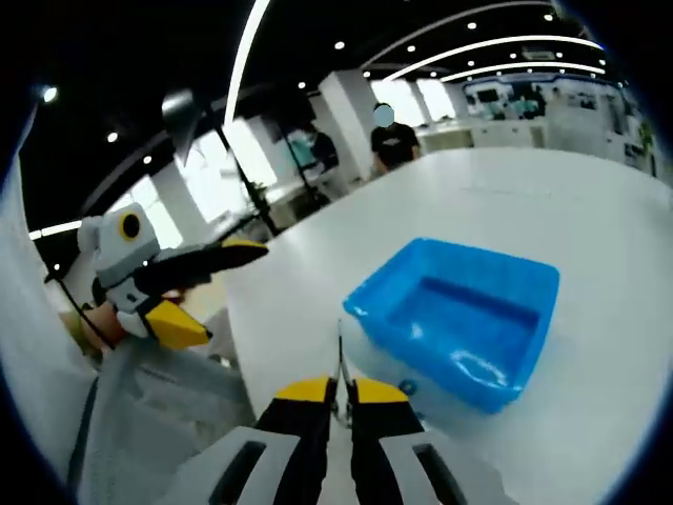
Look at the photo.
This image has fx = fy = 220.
The spot at column 339, row 103 — depth?
A: 640.4 cm
B: 1372.0 cm
C: 298.9 cm
C
Distance of the spot at column 408, row 319 relative to the spot at column 339, row 103?
A: 393.9 cm
B: 91.9 cm
C: 190.3 cm
D: 815.6 cm
A
How far into the scene is the spot at column 219, row 102, counting from the camera?
A: 465.9 cm
B: 246.0 cm
B
Looking at this photo, what's the depth of the spot at column 200, row 117?
A: 22.8 cm
B: 10.8 cm
C: 48.4 cm
C
